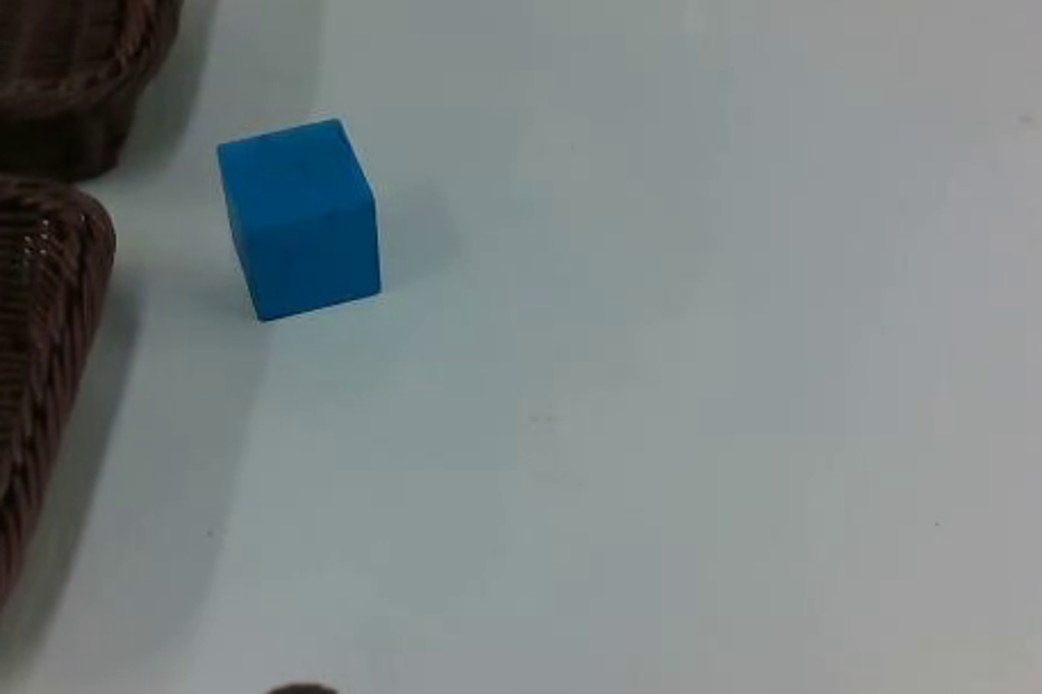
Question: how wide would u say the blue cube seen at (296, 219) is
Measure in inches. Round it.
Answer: 2 in

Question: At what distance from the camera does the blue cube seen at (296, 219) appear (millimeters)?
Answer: 491 mm

